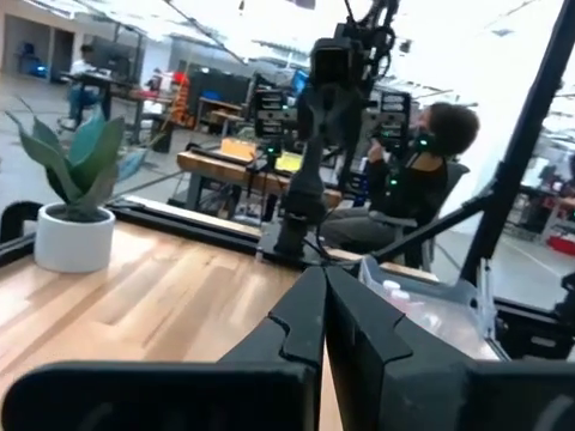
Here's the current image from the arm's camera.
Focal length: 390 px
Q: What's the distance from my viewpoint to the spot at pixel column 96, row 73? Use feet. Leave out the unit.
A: 16.5
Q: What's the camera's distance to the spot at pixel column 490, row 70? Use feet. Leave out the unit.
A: 15.4
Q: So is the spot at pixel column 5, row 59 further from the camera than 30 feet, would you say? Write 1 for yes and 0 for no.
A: 0
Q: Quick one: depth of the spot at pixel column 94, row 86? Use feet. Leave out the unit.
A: 16.7
